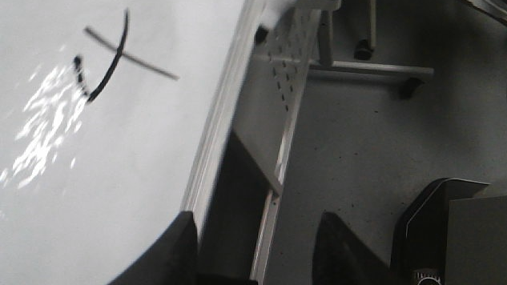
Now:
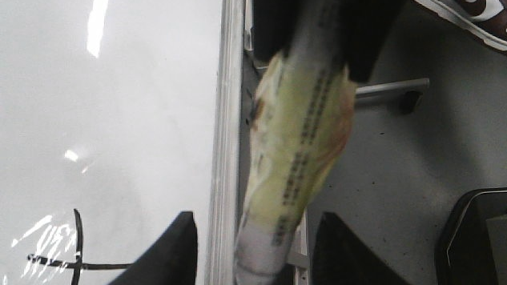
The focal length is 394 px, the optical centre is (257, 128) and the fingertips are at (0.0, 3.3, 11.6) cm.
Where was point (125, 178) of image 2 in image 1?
[169, 3]
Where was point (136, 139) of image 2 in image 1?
out of view
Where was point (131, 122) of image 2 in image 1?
out of view
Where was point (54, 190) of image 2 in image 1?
out of view
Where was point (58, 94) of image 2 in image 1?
out of view
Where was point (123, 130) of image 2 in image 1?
out of view
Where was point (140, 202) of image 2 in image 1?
[176, 26]
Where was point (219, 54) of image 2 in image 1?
out of view
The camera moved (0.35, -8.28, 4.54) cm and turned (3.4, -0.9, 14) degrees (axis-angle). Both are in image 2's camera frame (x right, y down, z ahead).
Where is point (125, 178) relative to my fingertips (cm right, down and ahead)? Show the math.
Match in image 1: (169, 3)
Lens distortion: small
With the camera's turn undone = (169, 3) rotated by (-3.4, 0.9, -14) degrees = (152, 52)
Shift in y = 52 − 178 = -126 px
Pixels from centre = 52 − 128 = -76 px
Depth = (focal length × move down − pixels from centre × move ahead) ÷ shift = (394 × (-8.28) − (-76) × 4.54) ÷ (-126) = (-3262.32 − (-345.04)) ÷ (-126) = -2917.28 ÷ (-126) = 23.2 cm
Right of the camera = (x − centre x) × depth ÷ focal length = (125 − 257) × 23.2 ÷ 394 = -7.8 cm
Down from the camera = (y − centre y) × depth ÷ focal length = (178 − 128) × 23.2 ÷ 394 = 2.9 cm
From the fingertips = (right, down, depth) − fingertips = (-7.8, 2.9, 23.2) − (0.0, 3.3, 11.6) = (-7.8, -0.4, 11.6) cm
If I closed now, would that point be between the fingertips? no
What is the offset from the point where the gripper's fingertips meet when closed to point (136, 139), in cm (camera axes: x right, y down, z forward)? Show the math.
Match in image 1: out of view, so can't triangulate
Depth by eye ≈ 24.4 cm
Right of the camera = (x − centre x) × depth ÷ focal length = (136 − 257) × 24.4 ÷ 394 = -7.5 cm
Down from the camera = (y − centre y) × depth ÷ focal length = (139 − 128) × 24.4 ÷ 394 = 0.7 cm
From the fingertips = (right, down, depth) − fingertips = (-7.5, 0.7, 24.4) − (0.0, 3.3, 11.6) = (-7.5, -2.6, 12.8) cm
If I closed now, would that point be between the fingertips? no
